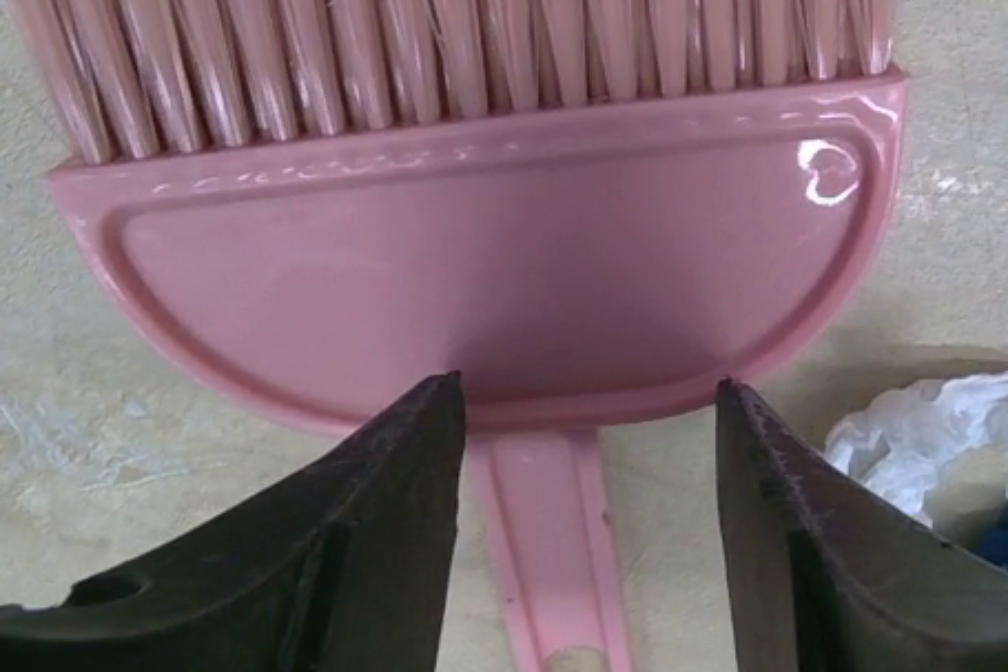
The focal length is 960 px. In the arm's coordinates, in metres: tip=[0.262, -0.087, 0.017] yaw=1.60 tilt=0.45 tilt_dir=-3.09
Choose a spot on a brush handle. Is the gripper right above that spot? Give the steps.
Brush handle: pixel (537, 469)
Where the gripper would land: (589, 377)
Error right in the image ≈ -0.010 m
Error up in the image ≈ -0.018 m
Image right, in the arm's axes = (cos(yaw), sin(yaw)) = (cos(1.60), sin(1.60)) = (-0.029, 1.000)
Image up, in the arm's axes = (-sin(yaw), cos(yaw)) = (-1.000, -0.029)
Move = error right · image right + error up · image up = -0.010 · (-0.029, 1.000) + (-0.018) · (-1.000, -0.029) = (0.018, -0.009) m
Goal = tip + move = (0.262, -0.087) + (0.018, -0.009) = (0.280, -0.096) m
Distance to move = √(0.018² + (-0.009)²) = 0.02012 m
Lined up (within 0.02 m)? 0.02012 ≥ 0.02, so no
